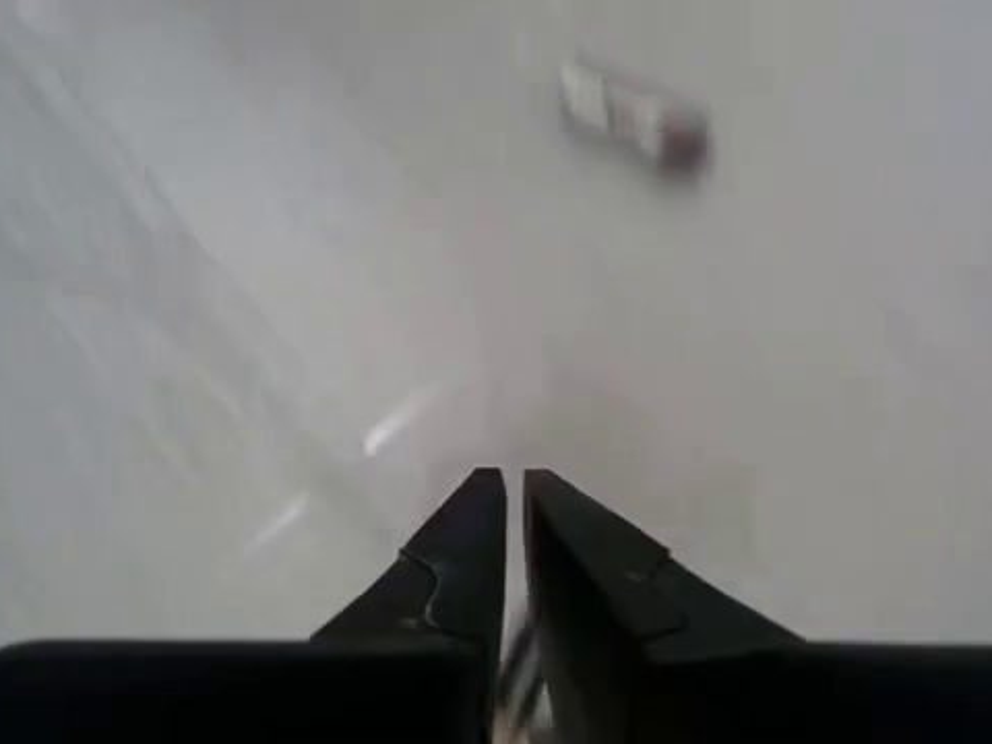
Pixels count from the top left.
Q1. From the fingertips, how far forward (along the gripper axis) is the small battery?
A1. About 0.136 metres

Q2. Q: Based on the wrist camera image, which vertical direction must the end effector shift to point directly at the small battery?
A2. Up

Q3. What lateral correction lines the TCP up with the small battery?
A3. Right: 0.044 metres

